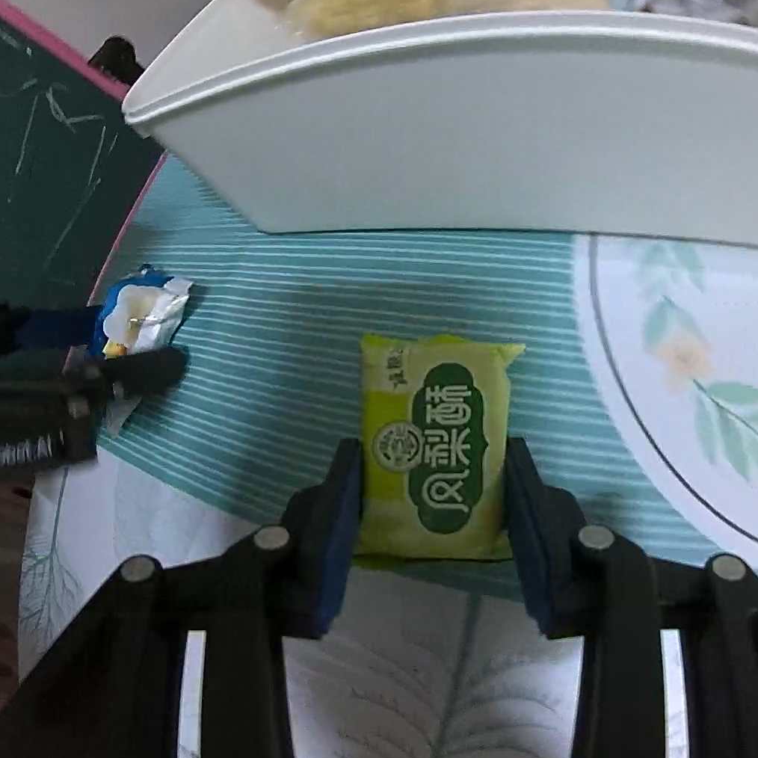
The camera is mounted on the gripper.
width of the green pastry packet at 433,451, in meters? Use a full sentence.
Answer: To grasp the green pastry packet at 433,451, the gripper must open about 0.036 meters.
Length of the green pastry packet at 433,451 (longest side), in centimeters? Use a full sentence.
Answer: Along its longest axis, the green pastry packet at 433,451 measures 5.8 centimeters.
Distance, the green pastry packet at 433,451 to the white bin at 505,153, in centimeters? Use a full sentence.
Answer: Between the green pastry packet at 433,451 and the white bin at 505,153, the distance is 8.3 centimeters.
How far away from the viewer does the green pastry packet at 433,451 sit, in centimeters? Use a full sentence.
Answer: The z-distance from the camera to the green pastry packet at 433,451 is 10.9 centimeters.
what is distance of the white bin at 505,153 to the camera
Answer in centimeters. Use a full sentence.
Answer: From where the picture was taken, the white bin at 505,153 is about 12.1 centimeters away.
